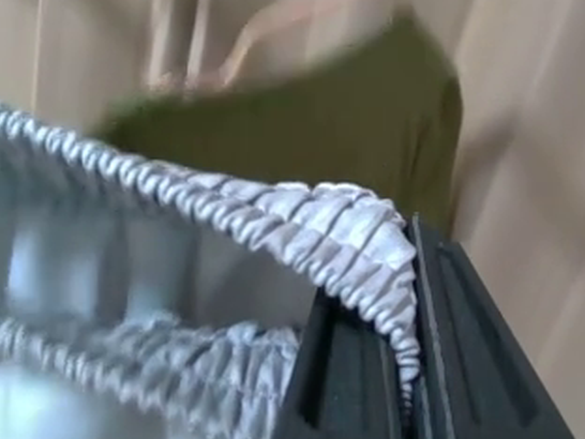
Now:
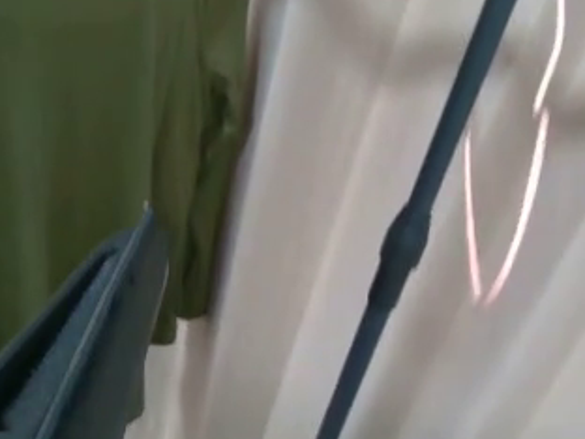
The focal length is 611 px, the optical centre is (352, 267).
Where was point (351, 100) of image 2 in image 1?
[552, 287]
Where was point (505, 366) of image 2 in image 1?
out of view
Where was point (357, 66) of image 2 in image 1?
[564, 251]
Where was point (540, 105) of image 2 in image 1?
out of view
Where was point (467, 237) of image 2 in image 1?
out of view
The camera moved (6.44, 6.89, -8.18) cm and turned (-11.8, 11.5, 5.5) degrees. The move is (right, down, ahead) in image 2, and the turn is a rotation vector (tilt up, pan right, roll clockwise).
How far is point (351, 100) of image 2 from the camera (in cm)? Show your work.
Same point in image 1: (552, 287)
Lens distortion: small
Corrected for the turn = (552, 287) rotated by (11.8, -11.5, -5.5) degrees = (420, 149)
Shift in x = 420 - 351 = 69 px
Pixels from centre = 420 - 352 = 68 px
Depth = (focal length * move right - pixels from centre * move ahead) / shift = (611 * 6.44 - 68 * (-8.18)) / 69 = (3934.84 - (-556.24)) / 69 = 4491.08 / 69 = 65.1 cm
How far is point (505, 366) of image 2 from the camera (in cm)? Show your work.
Same point in image 1: out of view, so can't triangulate
Depth by eye: about 84.7 cm
